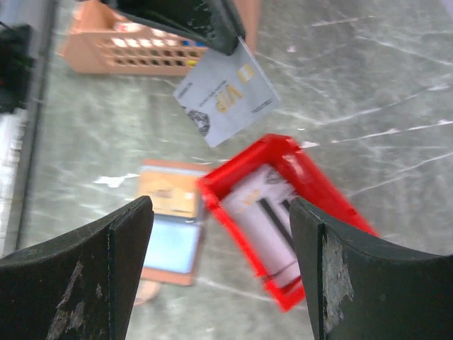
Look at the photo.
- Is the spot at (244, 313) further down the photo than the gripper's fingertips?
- yes
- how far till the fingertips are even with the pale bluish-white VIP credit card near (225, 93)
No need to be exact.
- about 7 centimeters
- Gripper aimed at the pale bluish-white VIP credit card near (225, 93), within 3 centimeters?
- yes
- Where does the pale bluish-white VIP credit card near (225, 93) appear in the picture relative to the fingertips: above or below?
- above
